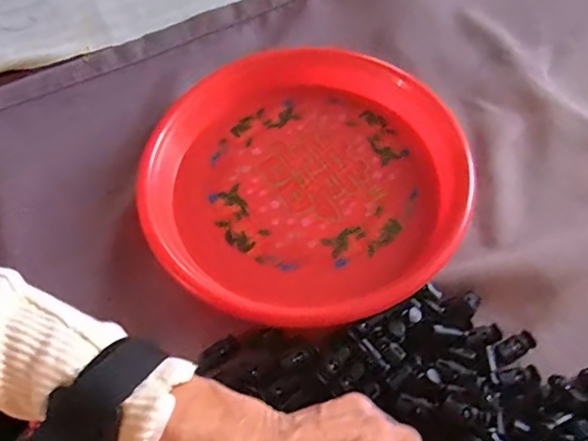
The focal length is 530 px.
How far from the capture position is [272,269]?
1.314 ft

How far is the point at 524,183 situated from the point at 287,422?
0.907 ft

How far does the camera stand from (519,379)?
34.6 centimetres

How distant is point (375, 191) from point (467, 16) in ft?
0.73

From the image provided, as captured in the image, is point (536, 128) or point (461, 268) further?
point (536, 128)

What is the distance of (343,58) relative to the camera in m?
0.46

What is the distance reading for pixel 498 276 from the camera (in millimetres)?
386

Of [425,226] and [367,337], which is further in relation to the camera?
[425,226]

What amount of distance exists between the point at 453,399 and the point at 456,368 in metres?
0.02

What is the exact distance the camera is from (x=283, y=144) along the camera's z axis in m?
0.46

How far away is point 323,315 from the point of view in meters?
0.36

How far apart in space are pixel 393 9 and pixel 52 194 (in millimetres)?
367

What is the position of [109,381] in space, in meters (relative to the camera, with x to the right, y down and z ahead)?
(-0.086, 0.075, 0.248)

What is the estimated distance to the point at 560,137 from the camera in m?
0.44

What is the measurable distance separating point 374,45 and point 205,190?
0.21m

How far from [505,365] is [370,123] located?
0.23 m

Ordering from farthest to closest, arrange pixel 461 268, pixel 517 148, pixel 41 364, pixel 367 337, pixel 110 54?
1. pixel 110 54
2. pixel 517 148
3. pixel 461 268
4. pixel 367 337
5. pixel 41 364

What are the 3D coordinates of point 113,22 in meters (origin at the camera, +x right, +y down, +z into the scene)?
(-0.189, -0.208, 0.559)

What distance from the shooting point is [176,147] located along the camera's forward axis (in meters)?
0.45

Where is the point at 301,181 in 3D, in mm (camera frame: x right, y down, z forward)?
(7, -32, 438)

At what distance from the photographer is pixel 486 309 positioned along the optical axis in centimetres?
37.0

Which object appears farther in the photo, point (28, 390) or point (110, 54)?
point (110, 54)

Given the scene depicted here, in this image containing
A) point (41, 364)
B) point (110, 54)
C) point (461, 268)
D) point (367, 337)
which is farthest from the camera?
point (110, 54)
